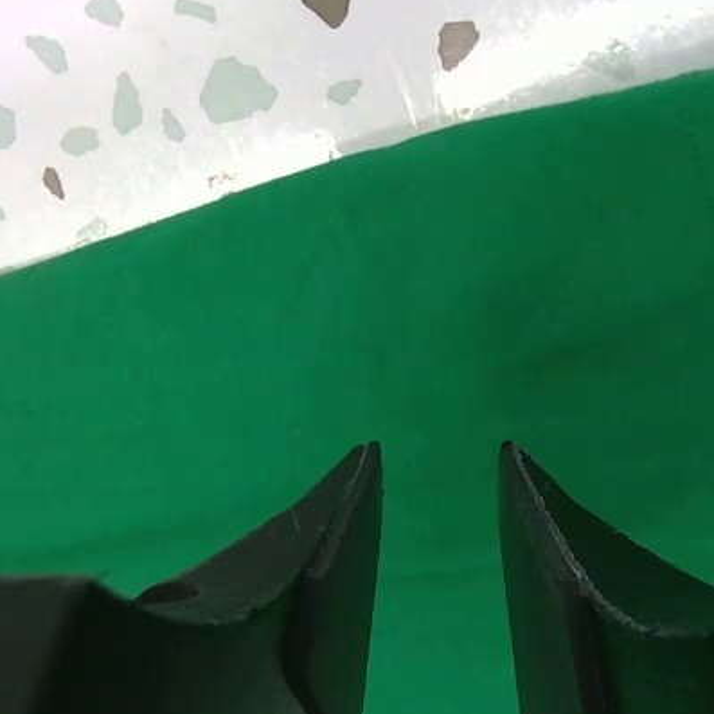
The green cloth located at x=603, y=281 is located 5.7 centimeters from the end effector's fingertips.
